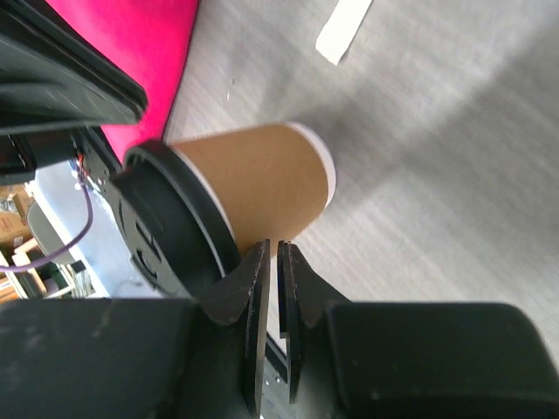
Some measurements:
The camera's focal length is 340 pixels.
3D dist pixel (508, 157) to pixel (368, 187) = 7 cm
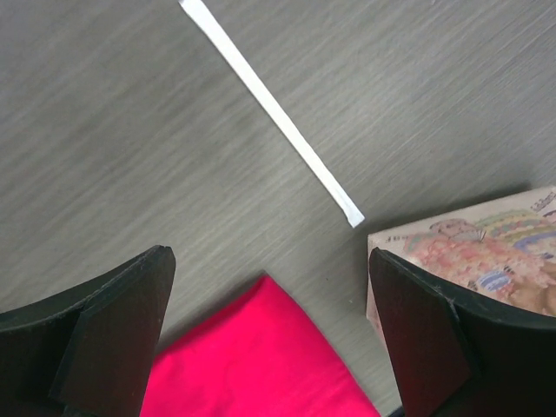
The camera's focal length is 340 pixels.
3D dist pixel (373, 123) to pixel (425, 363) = 25 cm
